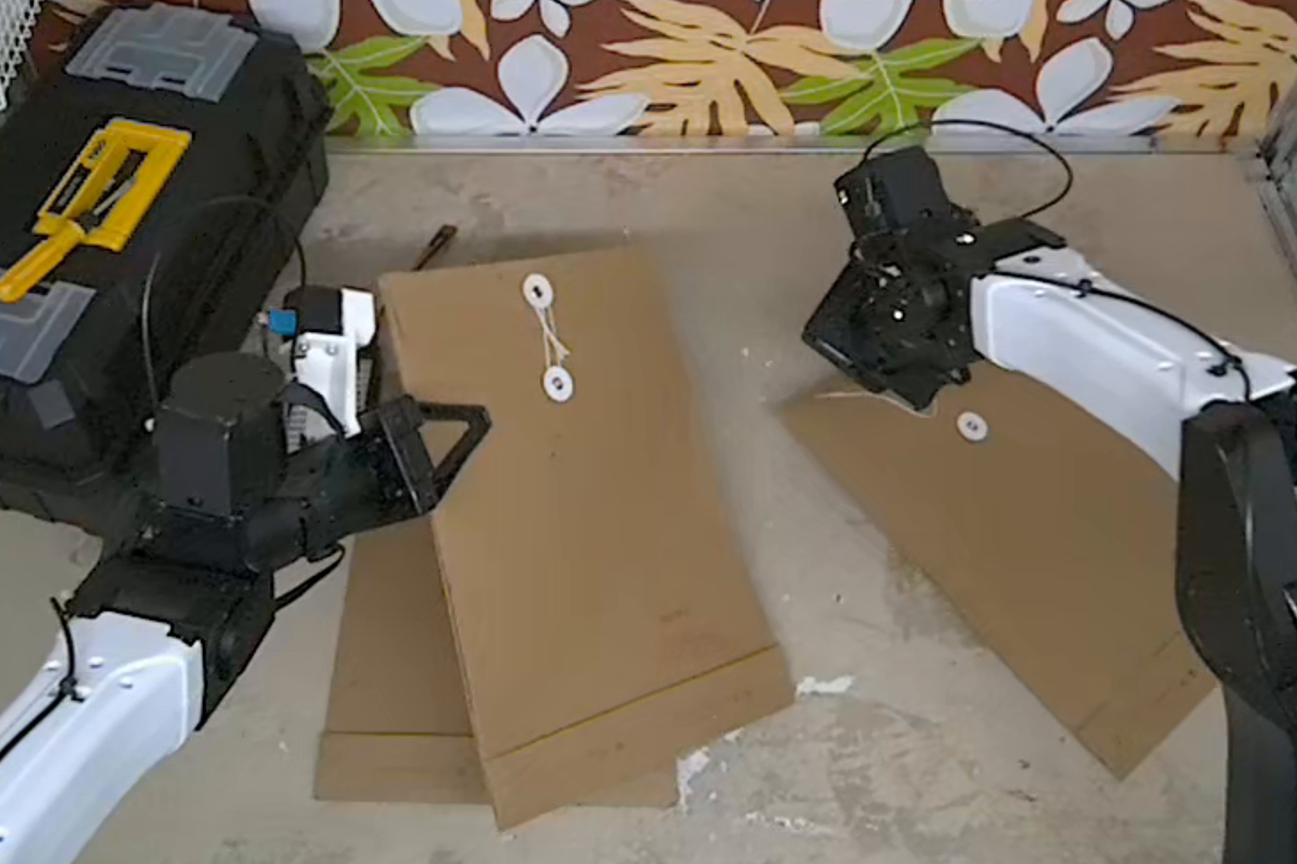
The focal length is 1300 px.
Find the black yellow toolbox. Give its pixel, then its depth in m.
(0, 358), 0.857 m
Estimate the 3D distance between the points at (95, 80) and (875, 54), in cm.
67.5
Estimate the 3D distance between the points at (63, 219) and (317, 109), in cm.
24.6
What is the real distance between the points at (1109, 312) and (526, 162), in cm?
67.1
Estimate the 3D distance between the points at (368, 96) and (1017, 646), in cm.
74.4
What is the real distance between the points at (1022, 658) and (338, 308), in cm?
54.4
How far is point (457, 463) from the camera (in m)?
0.788
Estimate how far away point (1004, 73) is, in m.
1.214
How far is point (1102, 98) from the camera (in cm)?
123.0
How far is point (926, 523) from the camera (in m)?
0.986
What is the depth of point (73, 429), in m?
0.847
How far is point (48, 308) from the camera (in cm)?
88.4
